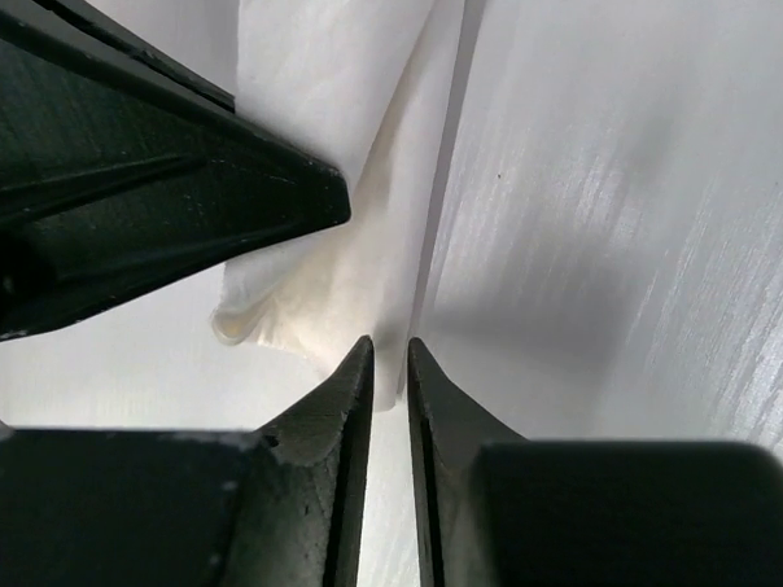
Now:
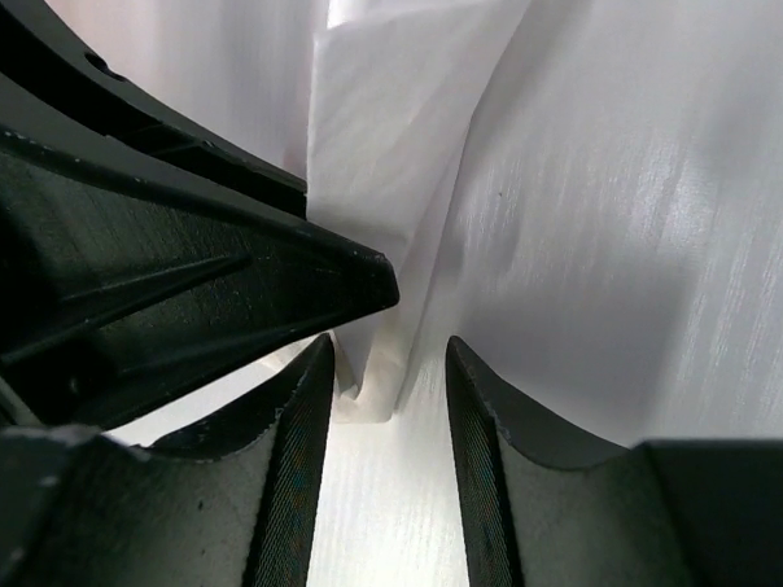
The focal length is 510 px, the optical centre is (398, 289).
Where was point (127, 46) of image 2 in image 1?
out of view
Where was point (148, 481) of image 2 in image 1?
on the gripper
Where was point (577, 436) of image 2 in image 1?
on the gripper
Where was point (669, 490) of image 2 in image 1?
on the gripper
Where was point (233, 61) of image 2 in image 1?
[224, 3]
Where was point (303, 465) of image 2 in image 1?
on the gripper
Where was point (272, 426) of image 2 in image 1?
on the gripper
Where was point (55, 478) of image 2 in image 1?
on the gripper
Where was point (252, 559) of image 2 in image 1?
on the gripper
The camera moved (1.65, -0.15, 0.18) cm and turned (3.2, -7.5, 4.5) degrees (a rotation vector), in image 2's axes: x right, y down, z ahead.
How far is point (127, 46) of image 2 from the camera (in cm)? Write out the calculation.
Same point in image 1: out of view, so can't triangulate
Estimated depth ≈ 22.4 cm
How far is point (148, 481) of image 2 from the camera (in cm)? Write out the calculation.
Same point in image 1: it moves with the camera, so can't triangulate
Estimated depth ≈ 4.4 cm
